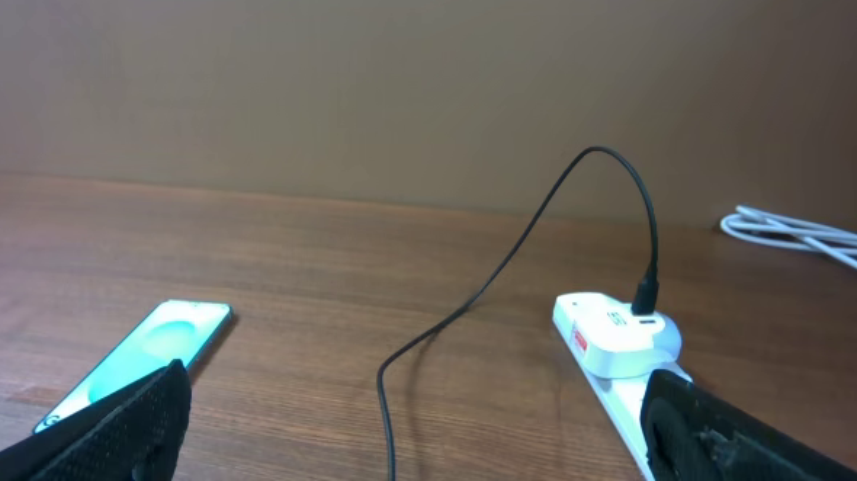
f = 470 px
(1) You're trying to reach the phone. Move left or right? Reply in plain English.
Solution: The answer is left.
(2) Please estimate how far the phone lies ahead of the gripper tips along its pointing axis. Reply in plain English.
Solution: About 24.4 centimetres.
